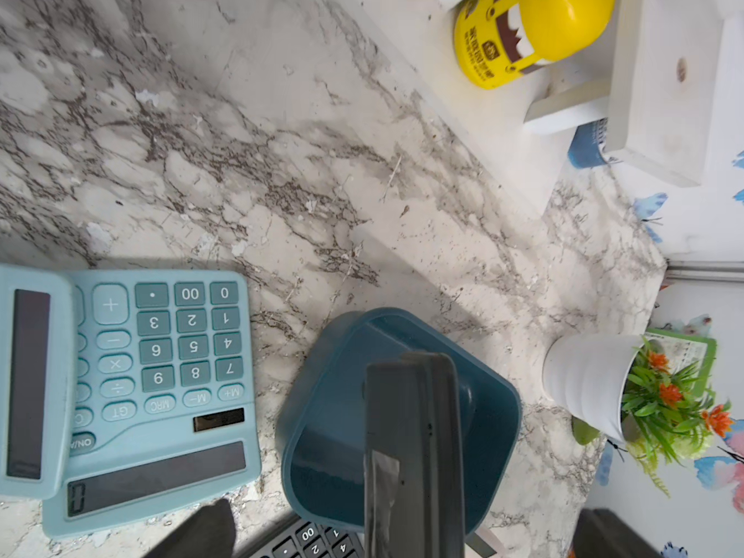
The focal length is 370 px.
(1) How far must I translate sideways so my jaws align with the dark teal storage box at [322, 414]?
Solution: Left: 7.2 cm
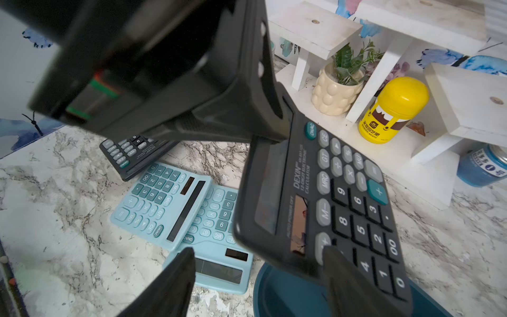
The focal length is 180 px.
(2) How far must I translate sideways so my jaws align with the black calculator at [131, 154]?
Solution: Left: 23.8 cm
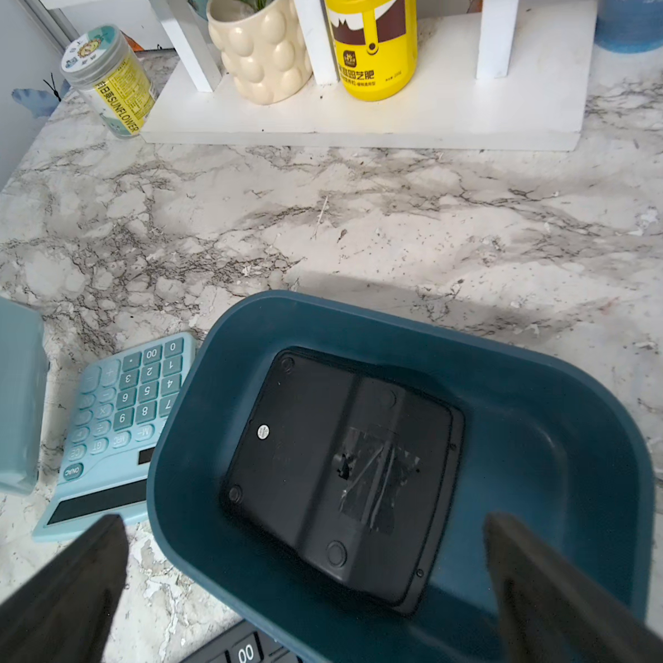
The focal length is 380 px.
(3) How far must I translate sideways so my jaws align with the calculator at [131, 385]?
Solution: Left: 14.4 cm
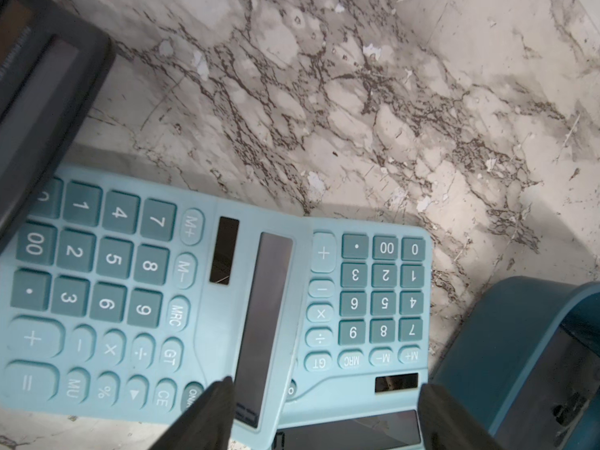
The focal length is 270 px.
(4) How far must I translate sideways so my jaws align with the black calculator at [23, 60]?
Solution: Left: 12.0 cm
